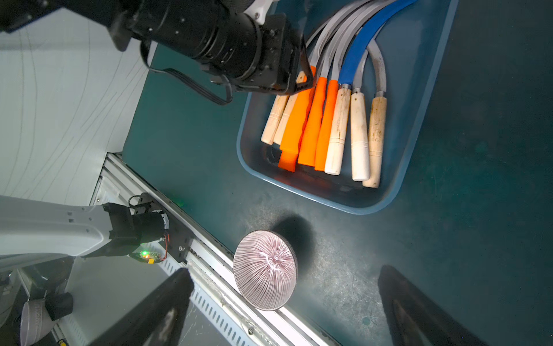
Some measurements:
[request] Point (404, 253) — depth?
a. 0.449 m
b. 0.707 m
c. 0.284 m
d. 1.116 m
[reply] c.
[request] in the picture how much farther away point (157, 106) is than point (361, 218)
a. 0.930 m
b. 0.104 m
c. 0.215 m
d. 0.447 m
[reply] c.
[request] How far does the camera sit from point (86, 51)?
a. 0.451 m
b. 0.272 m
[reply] a.
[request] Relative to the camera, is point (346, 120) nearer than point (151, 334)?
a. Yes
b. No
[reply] b.
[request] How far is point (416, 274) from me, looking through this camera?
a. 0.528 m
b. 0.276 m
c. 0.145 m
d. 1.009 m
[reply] b.
